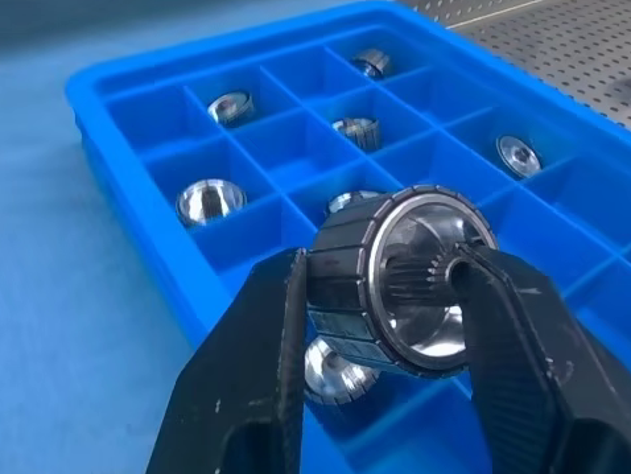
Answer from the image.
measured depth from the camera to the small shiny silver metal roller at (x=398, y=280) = 9.4 cm.
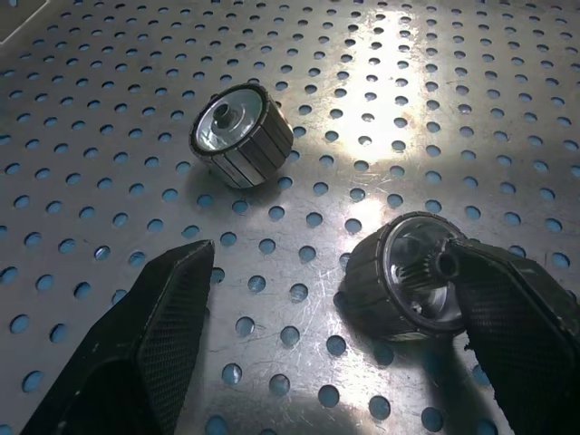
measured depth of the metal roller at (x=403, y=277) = 9.6 cm.
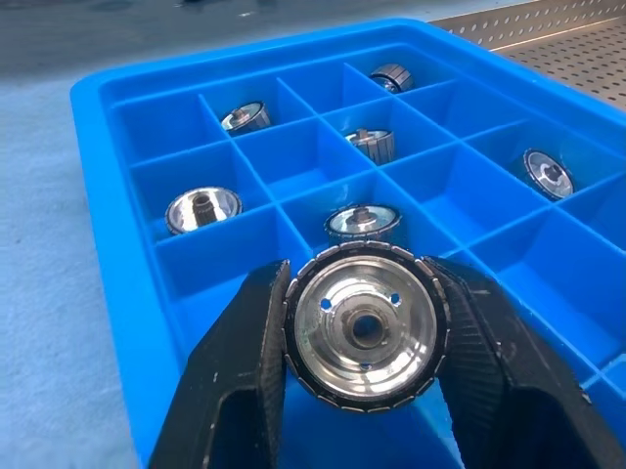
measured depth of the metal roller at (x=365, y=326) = 8.1 cm.
